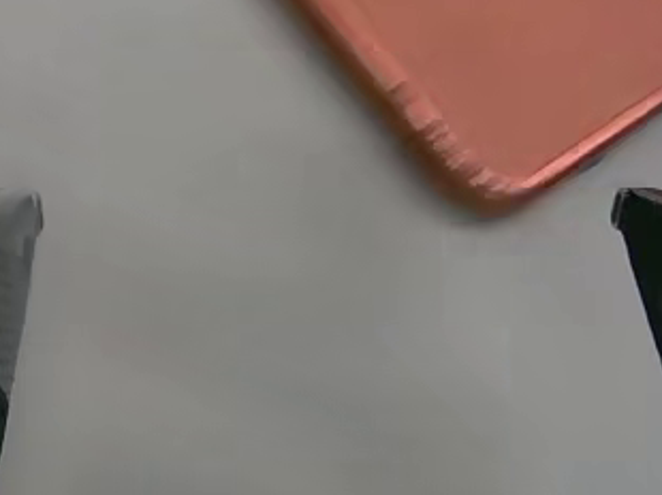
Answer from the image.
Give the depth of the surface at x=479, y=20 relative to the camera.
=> 16.7 centimetres, roughly.
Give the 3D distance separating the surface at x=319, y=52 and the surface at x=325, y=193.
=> About 3.1 centimetres.
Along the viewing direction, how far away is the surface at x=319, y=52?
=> It's about 16.1 centimetres away.
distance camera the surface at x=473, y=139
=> Maybe 15.3 centimetres.
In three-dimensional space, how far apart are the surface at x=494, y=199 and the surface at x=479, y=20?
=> About 4.1 centimetres apart.
